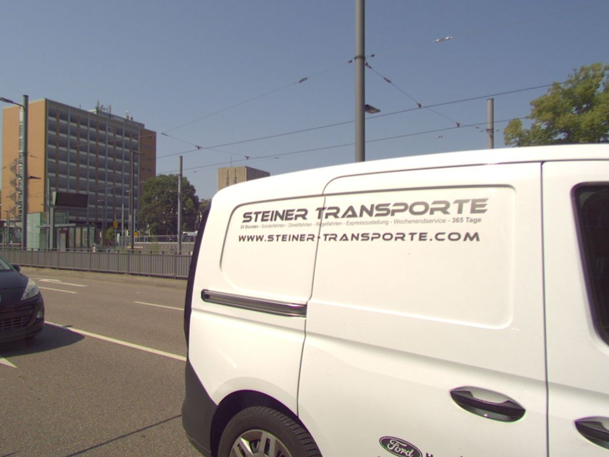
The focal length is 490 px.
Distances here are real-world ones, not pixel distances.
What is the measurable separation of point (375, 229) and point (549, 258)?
2.10 ft

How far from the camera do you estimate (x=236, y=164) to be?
103 inches

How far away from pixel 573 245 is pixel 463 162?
476 mm

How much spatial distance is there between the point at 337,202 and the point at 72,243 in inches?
1757

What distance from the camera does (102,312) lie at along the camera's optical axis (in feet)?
31.2

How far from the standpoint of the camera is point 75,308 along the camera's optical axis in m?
9.94

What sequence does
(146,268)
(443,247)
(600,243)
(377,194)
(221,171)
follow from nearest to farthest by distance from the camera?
(600,243), (443,247), (377,194), (221,171), (146,268)

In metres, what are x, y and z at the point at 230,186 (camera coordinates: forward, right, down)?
(2.65, -0.41, -0.23)

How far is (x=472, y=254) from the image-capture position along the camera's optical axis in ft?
5.49

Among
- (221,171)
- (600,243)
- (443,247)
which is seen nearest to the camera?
(600,243)

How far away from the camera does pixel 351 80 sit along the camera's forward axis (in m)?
2.13

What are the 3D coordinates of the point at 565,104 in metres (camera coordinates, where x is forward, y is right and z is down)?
(1.69, 0.85, -0.40)

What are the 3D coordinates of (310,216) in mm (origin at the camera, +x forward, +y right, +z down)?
(2252, 24, -54)

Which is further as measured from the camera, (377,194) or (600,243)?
(377,194)

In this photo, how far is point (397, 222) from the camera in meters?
1.90

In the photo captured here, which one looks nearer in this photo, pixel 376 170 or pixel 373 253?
pixel 373 253

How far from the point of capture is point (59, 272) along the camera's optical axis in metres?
20.8

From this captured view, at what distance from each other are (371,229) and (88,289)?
15.0m

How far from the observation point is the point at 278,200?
7.96 feet

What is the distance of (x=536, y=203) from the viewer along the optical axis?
1674mm

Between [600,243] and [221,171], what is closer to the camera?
[600,243]

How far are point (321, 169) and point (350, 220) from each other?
0.35 metres

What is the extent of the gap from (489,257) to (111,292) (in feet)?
46.6
